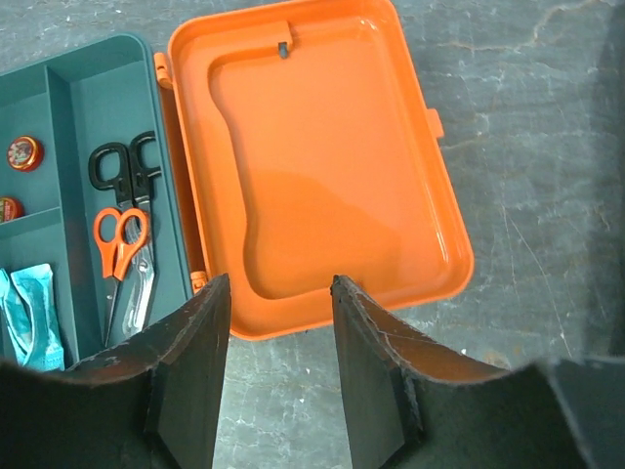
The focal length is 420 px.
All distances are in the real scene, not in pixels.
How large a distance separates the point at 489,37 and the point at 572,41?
0.214 ft

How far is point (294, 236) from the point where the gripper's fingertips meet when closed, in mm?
127

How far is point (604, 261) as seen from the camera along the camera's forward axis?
334 mm

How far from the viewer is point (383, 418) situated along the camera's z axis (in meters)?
0.069

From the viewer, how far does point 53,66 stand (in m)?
0.280

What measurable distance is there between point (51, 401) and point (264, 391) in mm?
330

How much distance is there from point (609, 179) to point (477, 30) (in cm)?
16.5

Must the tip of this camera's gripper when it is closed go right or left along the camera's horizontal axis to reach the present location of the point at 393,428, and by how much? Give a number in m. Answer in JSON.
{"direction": "right", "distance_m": 0.024}

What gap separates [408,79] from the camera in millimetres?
286

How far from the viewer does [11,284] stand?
0.266 m

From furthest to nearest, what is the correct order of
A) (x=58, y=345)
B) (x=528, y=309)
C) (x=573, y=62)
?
(x=573, y=62)
(x=528, y=309)
(x=58, y=345)

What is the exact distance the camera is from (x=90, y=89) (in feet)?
0.969

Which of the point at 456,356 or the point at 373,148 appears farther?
the point at 373,148

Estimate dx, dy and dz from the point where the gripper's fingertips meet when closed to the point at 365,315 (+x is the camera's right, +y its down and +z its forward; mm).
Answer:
(24, 2, -46)

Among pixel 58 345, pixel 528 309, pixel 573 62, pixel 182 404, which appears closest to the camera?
pixel 182 404

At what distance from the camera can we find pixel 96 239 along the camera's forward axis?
0.272 m

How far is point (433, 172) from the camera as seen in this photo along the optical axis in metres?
0.278

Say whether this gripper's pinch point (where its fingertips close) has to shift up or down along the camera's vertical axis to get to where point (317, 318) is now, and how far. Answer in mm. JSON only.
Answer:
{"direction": "down", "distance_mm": 32}

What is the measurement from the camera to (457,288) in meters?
0.254

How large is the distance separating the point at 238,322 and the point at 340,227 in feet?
0.297

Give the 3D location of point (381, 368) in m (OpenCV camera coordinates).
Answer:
(0.012, 0.023, 0.072)

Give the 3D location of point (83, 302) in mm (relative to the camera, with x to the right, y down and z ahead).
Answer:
(-146, 43, 258)

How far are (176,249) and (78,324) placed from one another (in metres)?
0.082

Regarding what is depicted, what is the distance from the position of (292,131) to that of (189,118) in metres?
0.069

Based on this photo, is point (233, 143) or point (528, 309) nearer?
point (233, 143)

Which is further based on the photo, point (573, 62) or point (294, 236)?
point (573, 62)

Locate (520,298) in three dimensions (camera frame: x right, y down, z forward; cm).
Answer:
(16.1, 5.0, 33.7)
